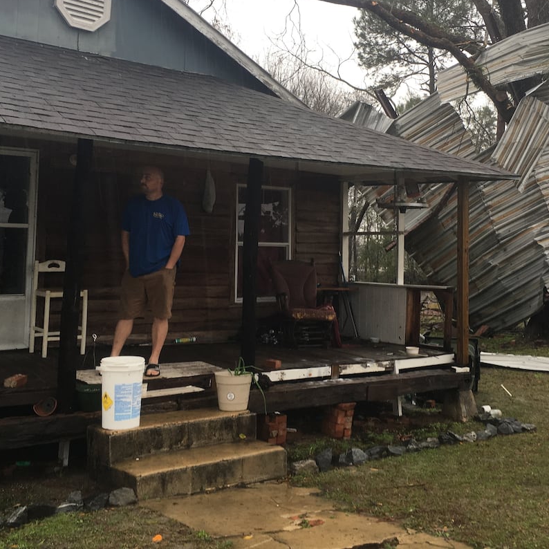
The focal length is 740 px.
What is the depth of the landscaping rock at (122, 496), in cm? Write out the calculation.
Edge pixels: (108, 501), (135, 494)
Physical size ≈ 17.9 cm
Size in the image = √((135 − 108)² + (501 − 494)²) = 28 px
Distance from the camera = focal length × physical size ÷ size in the image = 740 × 17.9 ÷ 28 = 473.1 cm
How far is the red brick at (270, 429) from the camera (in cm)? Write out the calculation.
Edge pixels: (273, 413), (273, 444)
Physical size ≈ 26.4 cm
Size in the image = 444 − 413 = 31 px
Distance from the camera = focal length × physical size ÷ size in the image = 740 × 26.4 ÷ 31 = 630.2 cm
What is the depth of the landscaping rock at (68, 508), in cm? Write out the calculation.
Edge pixels: (56, 507), (84, 505)
Physical size ≈ 17.1 cm
Size in the image = √((84 − 56)² + (507 − 505)²) = 28 px
Distance from the camera = focal length × physical size ÷ size in the image = 740 × 17.1 ÷ 28 = 451.9 cm
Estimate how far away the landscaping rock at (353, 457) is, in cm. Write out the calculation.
Edge pixels: (338, 457), (368, 456)
Physical size ≈ 23.7 cm
Size in the image = √((368 − 338)² + (457 − 456)²) = 30 px
Distance from the camera = focal length × physical size ÷ size in the image = 740 × 23.7 ÷ 30 = 584.6 cm
